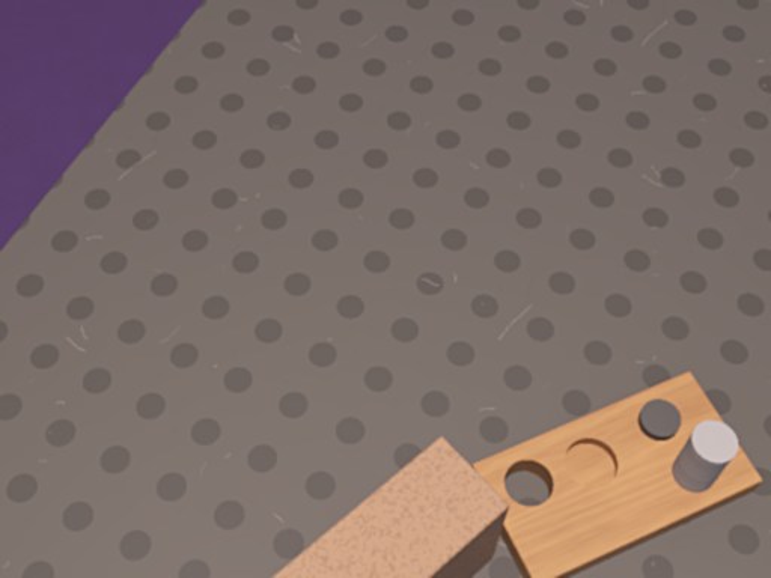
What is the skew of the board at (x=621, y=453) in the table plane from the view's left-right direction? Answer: 24 deg
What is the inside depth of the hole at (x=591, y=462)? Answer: 8 mm
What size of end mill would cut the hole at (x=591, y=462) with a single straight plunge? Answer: 28 mm
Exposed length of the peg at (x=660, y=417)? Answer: 6 mm
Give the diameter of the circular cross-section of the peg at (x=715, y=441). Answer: 23 mm
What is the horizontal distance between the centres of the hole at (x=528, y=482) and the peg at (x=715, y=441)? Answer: 88 mm
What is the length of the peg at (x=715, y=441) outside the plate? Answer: 41 mm
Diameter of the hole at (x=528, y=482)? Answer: 26 mm
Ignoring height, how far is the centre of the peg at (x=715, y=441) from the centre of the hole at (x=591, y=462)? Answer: 54 mm
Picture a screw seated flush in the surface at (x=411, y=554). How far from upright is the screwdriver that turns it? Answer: 0 deg
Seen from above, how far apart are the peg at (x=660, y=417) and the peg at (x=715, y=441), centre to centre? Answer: 32 mm
